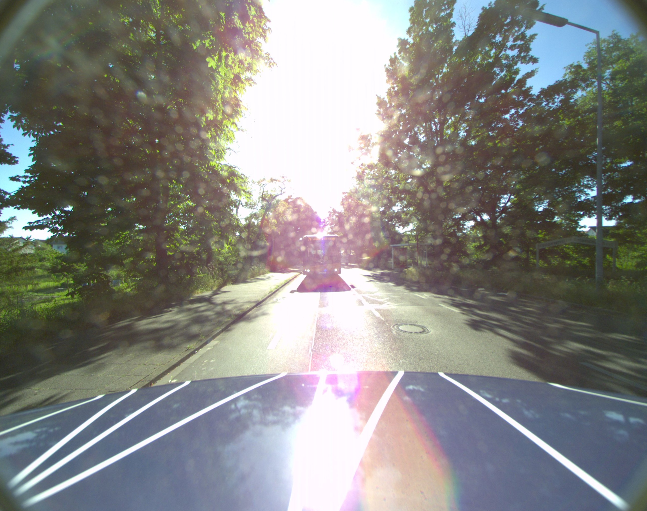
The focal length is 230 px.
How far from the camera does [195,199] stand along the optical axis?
682 cm

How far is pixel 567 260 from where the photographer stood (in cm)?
1819

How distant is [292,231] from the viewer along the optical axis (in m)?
41.8

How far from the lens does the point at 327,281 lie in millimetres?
14394

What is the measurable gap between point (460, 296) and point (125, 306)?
446 inches

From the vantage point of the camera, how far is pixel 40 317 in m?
4.89

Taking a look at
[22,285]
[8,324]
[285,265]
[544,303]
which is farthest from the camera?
[285,265]

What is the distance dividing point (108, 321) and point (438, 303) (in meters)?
9.46

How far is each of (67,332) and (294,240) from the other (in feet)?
127

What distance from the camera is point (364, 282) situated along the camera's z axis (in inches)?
548

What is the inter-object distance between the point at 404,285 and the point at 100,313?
475 inches

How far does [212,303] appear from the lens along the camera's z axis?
7972mm

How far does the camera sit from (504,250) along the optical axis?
2016 cm

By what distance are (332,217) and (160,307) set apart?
145 feet

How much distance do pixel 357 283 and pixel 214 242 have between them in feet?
26.1

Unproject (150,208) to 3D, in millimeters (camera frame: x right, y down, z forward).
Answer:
(-6177, -1768, 8054)

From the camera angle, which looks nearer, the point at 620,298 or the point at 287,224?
the point at 620,298

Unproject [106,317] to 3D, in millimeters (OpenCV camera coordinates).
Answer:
(-5189, 1416, 5393)

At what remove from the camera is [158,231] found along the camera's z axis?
9130 millimetres

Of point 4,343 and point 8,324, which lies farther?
point 8,324

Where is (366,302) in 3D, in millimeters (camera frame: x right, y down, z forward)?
(1474, 1573, 8003)

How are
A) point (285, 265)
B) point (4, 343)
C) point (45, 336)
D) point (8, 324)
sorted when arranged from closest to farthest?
point (4, 343)
point (45, 336)
point (8, 324)
point (285, 265)

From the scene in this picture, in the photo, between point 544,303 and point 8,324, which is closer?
point 8,324
